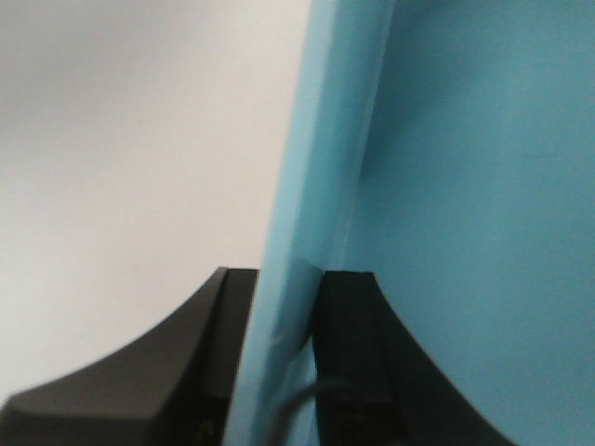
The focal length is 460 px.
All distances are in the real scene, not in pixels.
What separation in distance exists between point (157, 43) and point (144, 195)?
9.1cm

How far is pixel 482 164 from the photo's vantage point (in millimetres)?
183

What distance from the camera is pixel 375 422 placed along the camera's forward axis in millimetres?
70

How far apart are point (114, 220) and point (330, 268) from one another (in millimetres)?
140

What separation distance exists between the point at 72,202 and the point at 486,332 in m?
0.22

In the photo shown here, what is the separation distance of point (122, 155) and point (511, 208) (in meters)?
0.20

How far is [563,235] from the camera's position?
17.4cm

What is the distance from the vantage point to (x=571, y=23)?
0.588 ft

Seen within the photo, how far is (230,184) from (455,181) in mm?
116

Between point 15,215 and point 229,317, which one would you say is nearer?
point 229,317

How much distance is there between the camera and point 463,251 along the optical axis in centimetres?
18.1

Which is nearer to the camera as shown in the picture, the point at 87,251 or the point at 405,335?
the point at 405,335

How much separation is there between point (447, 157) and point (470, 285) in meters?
0.05

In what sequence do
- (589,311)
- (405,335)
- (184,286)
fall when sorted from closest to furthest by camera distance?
(405,335), (589,311), (184,286)

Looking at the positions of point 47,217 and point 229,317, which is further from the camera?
point 47,217

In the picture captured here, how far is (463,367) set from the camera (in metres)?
0.18

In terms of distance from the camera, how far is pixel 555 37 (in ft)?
0.59

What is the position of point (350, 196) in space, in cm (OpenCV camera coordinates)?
(2.6, -0.3, 19.0)

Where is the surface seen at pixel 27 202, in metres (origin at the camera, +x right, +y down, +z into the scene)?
(-0.150, 0.000, 0.268)

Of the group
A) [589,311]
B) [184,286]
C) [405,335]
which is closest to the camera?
[405,335]

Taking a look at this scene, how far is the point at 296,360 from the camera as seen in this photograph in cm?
10.6

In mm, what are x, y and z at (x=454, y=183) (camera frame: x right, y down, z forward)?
(67, -8, 185)

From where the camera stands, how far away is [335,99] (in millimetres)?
136
